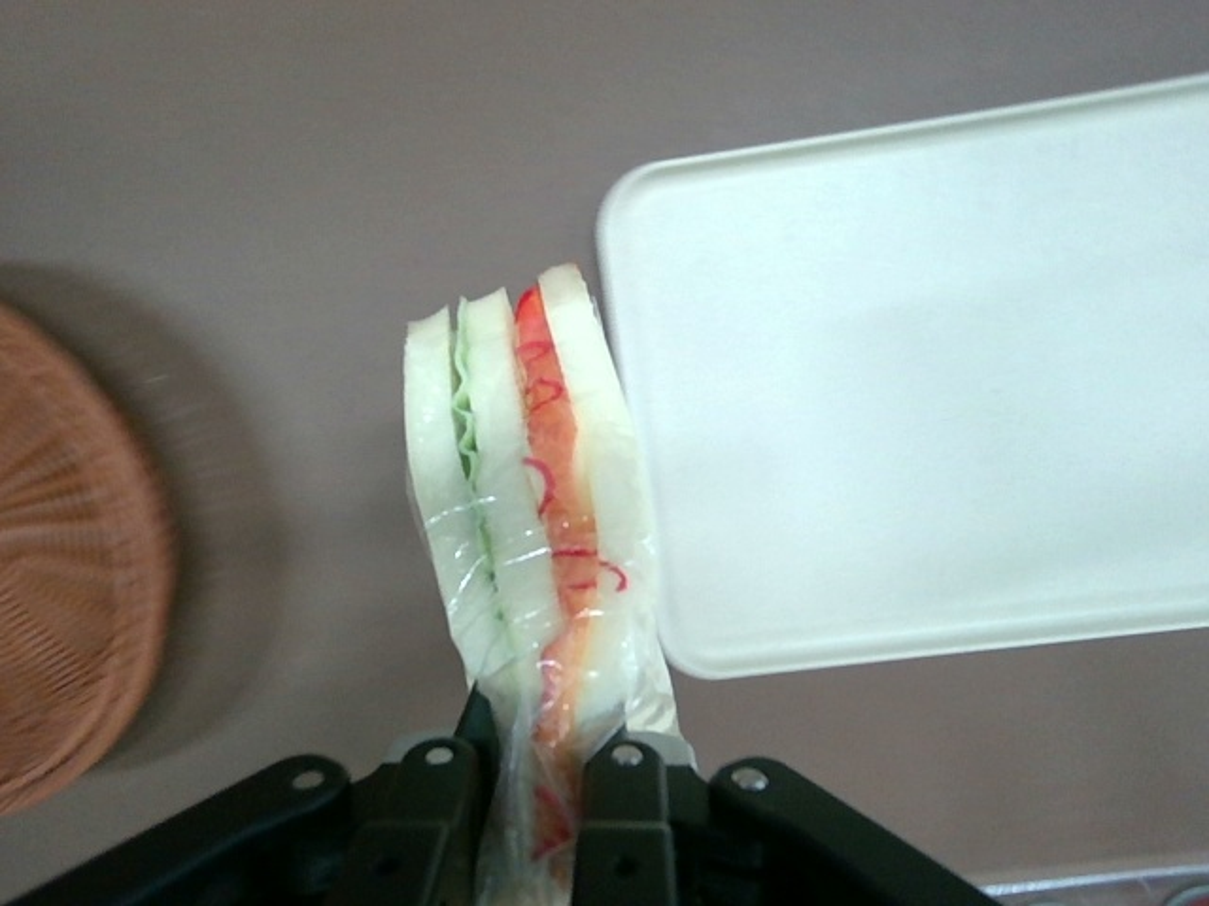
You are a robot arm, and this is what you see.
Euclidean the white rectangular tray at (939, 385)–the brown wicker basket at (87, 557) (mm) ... 458
